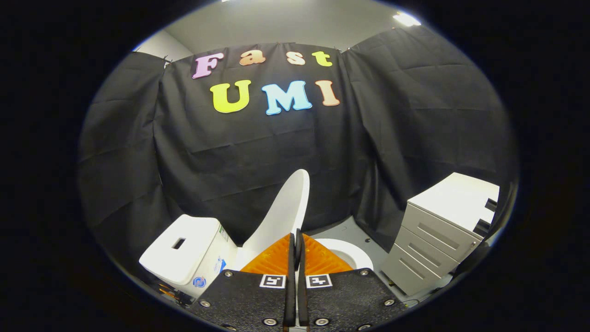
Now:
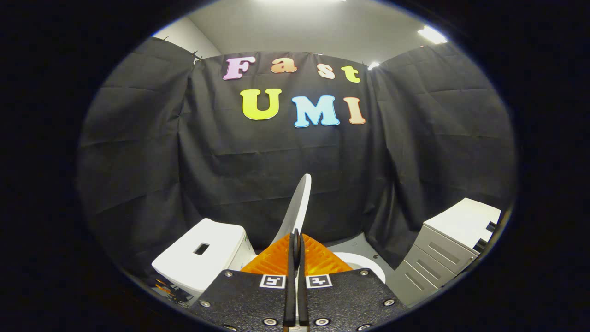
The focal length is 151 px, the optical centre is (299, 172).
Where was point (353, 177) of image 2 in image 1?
[333, 159]
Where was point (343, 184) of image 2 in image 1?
[323, 168]
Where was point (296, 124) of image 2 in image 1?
[267, 112]
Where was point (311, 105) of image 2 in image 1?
[281, 92]
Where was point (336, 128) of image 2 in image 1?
[309, 112]
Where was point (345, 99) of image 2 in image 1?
[317, 83]
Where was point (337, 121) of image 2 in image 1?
[310, 105]
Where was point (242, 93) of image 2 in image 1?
[212, 89]
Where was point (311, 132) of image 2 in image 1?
[284, 118]
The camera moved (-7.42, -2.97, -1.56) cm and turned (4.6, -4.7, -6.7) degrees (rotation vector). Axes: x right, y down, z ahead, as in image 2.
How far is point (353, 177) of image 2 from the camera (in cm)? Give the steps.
Match in image 1: (333, 159)
Lens distortion: small
With the camera's turn undone = (333, 159) rotated by (-4.6, 4.7, 6.7) degrees = (347, 176)
Parallax in x = 347 - 353 = -6 px, too small to triangulate
Depth by eye ≈ 122.4 cm
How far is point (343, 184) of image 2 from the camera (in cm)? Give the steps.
Match in image 1: (323, 168)
Lens distortion: small
With the camera's turn undone = (323, 168) rotated by (-4.6, 4.7, 6.7) degrees = (336, 184)
Parallax in x = 336 - 343 = -7 px, too small to triangulate
Depth by eye ≈ 120.6 cm
